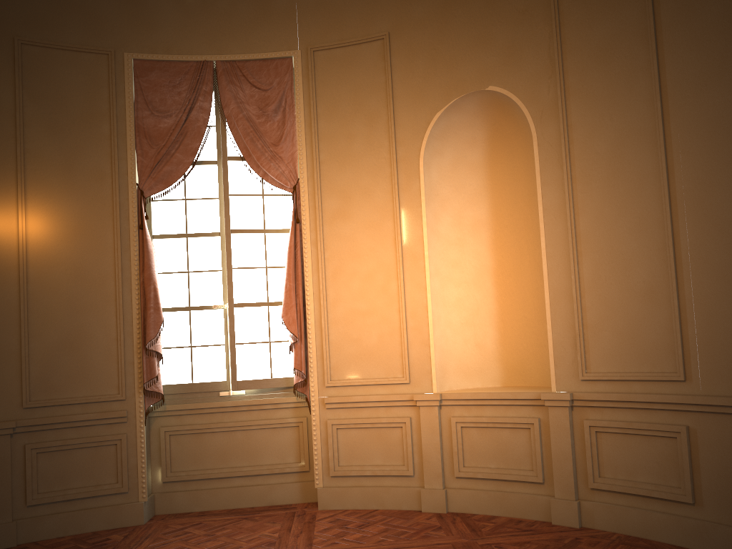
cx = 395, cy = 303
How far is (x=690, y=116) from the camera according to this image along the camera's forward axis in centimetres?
367

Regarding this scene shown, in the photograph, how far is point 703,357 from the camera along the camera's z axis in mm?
3627

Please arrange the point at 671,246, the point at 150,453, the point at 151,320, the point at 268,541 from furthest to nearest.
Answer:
the point at 150,453, the point at 151,320, the point at 268,541, the point at 671,246

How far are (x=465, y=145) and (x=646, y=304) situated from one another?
205 cm

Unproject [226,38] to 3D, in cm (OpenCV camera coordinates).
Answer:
(-142, -223, 531)

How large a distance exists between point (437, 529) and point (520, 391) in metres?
1.13

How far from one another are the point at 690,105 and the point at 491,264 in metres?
1.93

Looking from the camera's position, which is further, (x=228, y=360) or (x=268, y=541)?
(x=228, y=360)

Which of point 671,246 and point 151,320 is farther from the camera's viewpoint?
point 151,320

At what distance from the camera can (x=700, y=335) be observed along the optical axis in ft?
11.9

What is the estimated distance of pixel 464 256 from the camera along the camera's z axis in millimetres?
5146

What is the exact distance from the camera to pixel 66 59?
5.00 meters

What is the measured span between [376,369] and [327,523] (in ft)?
3.94

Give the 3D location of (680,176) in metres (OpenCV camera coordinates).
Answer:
(1.67, -0.75, 3.72)

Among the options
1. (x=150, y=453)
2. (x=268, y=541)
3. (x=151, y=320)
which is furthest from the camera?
(x=150, y=453)

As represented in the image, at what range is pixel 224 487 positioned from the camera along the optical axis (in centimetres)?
527

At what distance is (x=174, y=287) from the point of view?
5.34 m

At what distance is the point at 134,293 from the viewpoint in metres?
5.04

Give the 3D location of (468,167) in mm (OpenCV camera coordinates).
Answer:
(601, -1117, 5200)

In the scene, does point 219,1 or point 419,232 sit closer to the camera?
point 419,232

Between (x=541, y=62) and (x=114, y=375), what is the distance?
3.96 metres

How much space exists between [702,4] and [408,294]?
8.80ft

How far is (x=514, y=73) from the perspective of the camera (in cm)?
459
